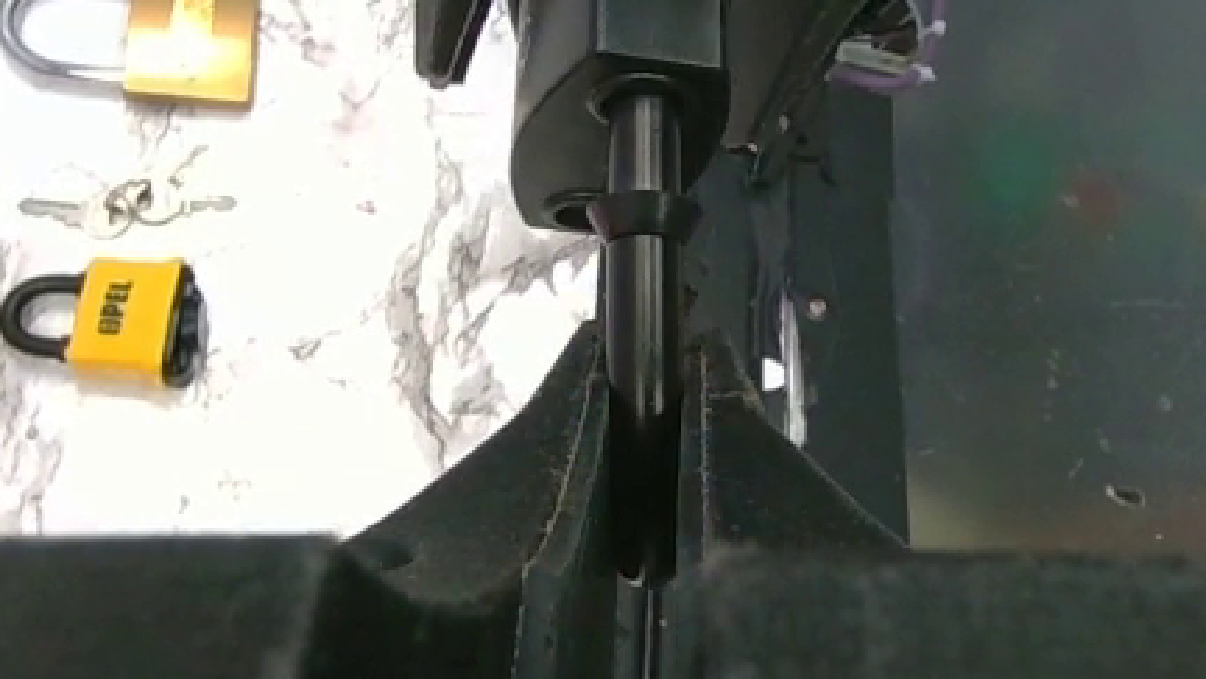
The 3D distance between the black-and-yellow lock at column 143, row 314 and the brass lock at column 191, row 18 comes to 141 millimetres.
